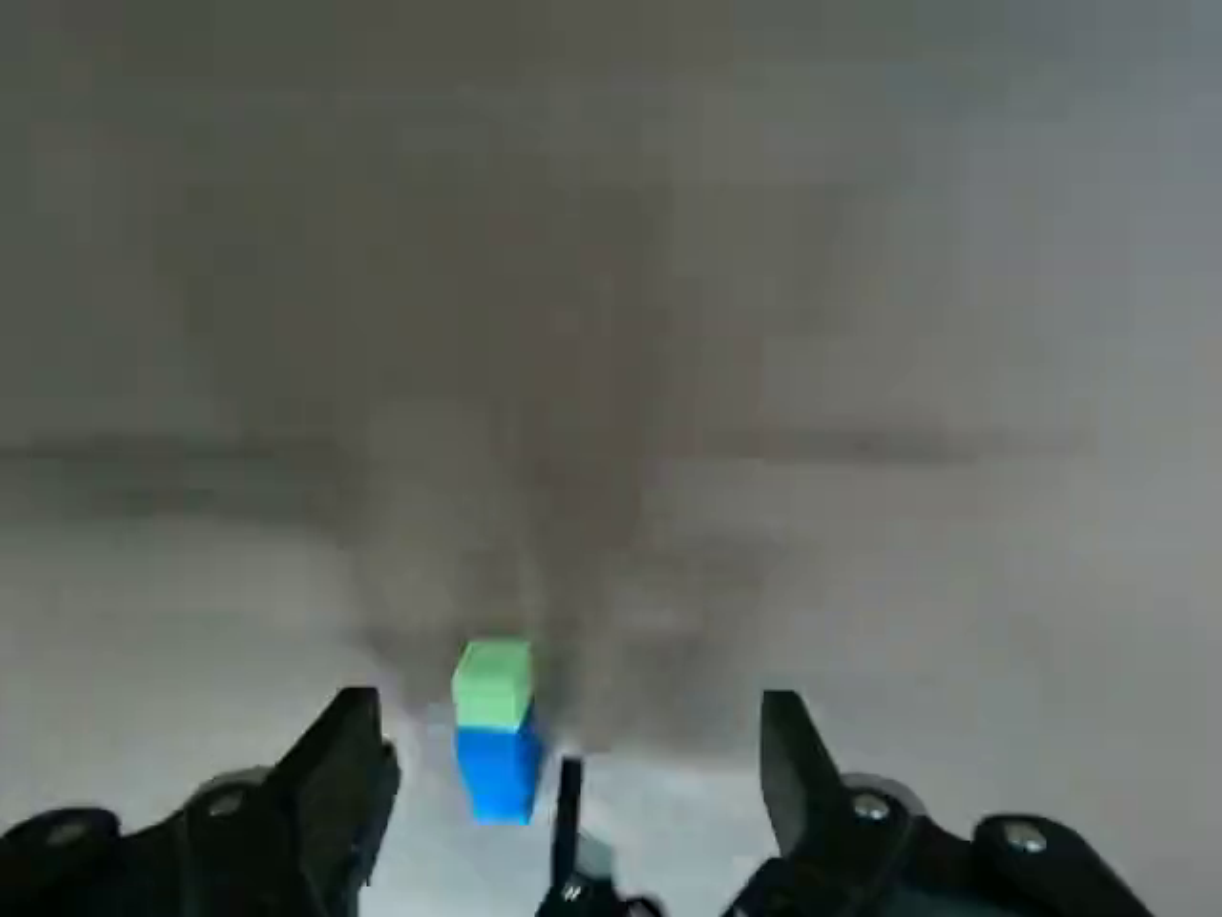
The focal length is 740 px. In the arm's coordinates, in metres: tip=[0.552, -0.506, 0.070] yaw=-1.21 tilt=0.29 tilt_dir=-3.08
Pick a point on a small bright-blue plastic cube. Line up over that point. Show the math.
Small bright-blue plastic cube: at (499, 763)
Going straight down, the gripper lands at: (613, 535)
Offset right in the image ≈ -0.034 m
Offset up in the image ≈ -0.071 m
Image right, in the arm's axes = (cos(yaw), sin(yaw)) = (cos(-1.21), sin(-1.21)) = (0.353, -0.936)
Image up, in the arm's axes = (-sin(yaw), cos(yaw)) = (0.936, 0.353)
Move = offset right × image right + offset up × image up = -0.034 × (0.353, -0.936) + (-0.071) × (0.936, 0.353) = (-0.078, 0.007) m
Goal = tip + move = (0.552, -0.506) + (-0.078, 0.007) = (0.474, -0.499) m
Length of the move = √((-0.078)² + 0.007²) = 0.078 m
Lined up before the move (within 0.02 m)? 0.078 ≥ 0.02, so no
